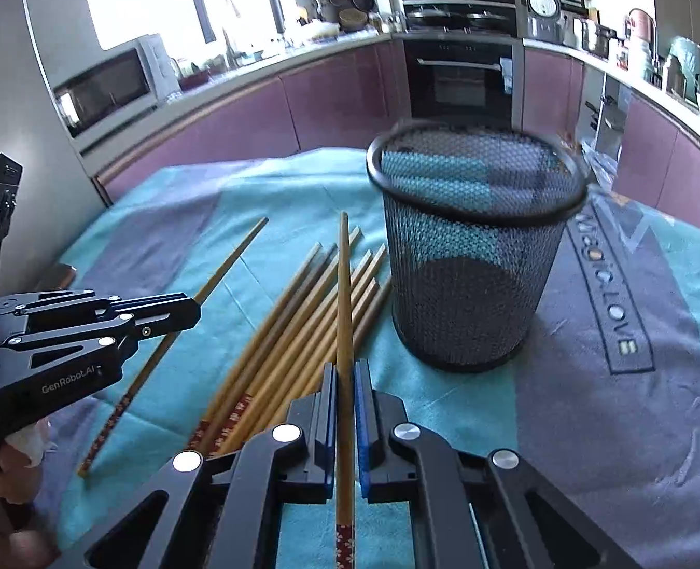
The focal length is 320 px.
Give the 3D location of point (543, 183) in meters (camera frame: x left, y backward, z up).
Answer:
(-0.088, -0.120, 0.046)

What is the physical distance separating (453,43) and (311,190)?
218.7 cm

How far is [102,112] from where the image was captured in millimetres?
556

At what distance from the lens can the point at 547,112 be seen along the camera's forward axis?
1.679m

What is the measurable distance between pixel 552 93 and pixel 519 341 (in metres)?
2.334

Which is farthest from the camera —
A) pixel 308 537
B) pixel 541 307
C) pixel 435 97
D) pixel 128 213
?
pixel 435 97

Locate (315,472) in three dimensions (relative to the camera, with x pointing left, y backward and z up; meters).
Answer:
(0.008, -0.068, -0.046)

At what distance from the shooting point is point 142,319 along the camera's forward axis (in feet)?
0.421

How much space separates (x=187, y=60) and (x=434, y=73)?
1.630 metres

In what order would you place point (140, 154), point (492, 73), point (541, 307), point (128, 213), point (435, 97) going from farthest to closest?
point (435, 97)
point (492, 73)
point (140, 154)
point (128, 213)
point (541, 307)

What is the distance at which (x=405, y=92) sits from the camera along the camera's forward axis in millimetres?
2032

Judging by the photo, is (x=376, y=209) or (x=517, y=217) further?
(x=376, y=209)

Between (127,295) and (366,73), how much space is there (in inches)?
72.74

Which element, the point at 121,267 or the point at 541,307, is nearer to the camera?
the point at 541,307

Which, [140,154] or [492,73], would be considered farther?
[492,73]

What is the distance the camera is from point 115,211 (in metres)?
0.374

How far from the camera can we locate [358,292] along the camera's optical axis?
0.634 feet

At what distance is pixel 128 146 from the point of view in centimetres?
51.8

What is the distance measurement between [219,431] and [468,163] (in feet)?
0.605

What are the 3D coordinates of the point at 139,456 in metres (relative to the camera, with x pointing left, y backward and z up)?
(0.123, -0.136, -0.100)

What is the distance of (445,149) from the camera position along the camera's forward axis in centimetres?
14.0

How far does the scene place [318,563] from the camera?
9.6cm

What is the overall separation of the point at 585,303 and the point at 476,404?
0.103 m
